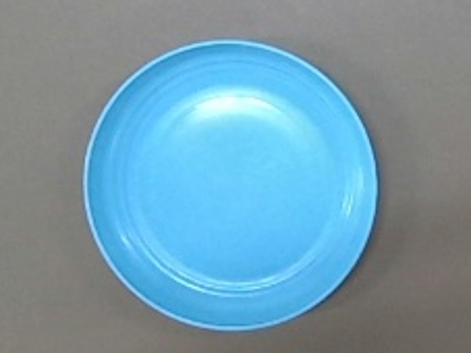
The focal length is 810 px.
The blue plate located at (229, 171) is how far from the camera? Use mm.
The camera is 560 millimeters from the blue plate located at (229, 171).

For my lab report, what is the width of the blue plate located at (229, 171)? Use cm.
Around 19.8 centimeters across.

